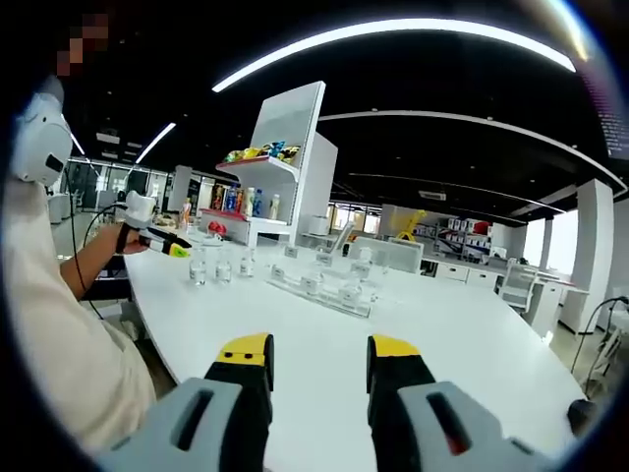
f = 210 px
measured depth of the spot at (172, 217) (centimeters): 121.0
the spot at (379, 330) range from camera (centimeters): 40.3
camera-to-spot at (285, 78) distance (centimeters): 224.3
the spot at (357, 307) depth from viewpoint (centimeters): 47.1
